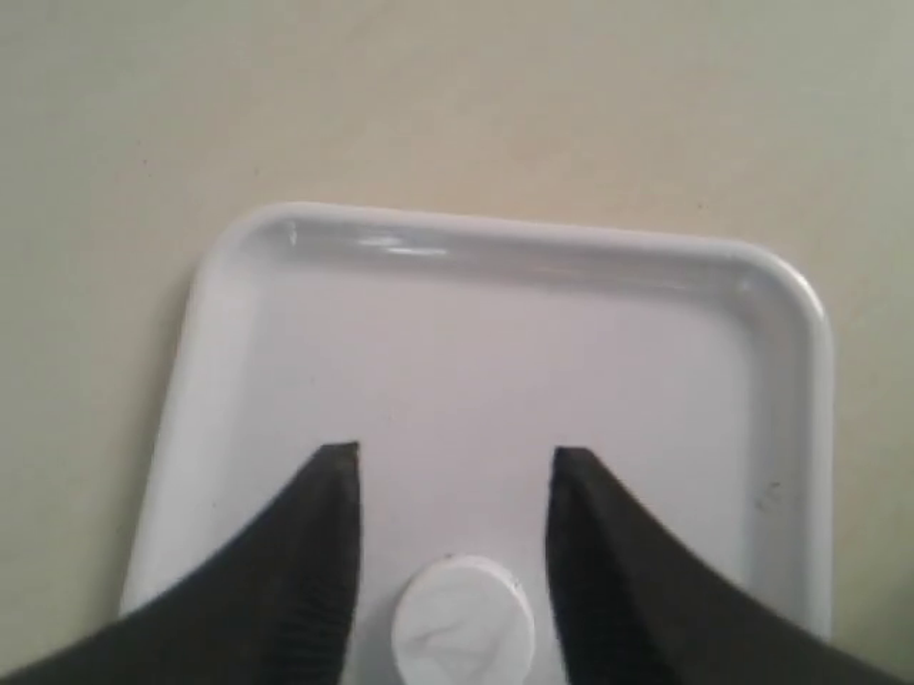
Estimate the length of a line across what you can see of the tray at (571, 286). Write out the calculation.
Real size ≈ 20.7 cm
Edges: (159, 428), (831, 488)
Size in the image = √((831 - 159)² + (488 - 428)²) = 675 px
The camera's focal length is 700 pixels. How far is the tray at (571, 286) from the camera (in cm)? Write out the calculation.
Depth = focal length × real size / size in the image = 700 × 20.7 / 675 = 21.5 cm
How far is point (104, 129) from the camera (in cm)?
25.8
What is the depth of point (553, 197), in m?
0.237
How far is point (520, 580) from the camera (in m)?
0.212
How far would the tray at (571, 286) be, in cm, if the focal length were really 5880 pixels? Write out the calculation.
Depth = focal length × real size / size in the image = 5880 × 20.7 / 675 = 180.3 cm
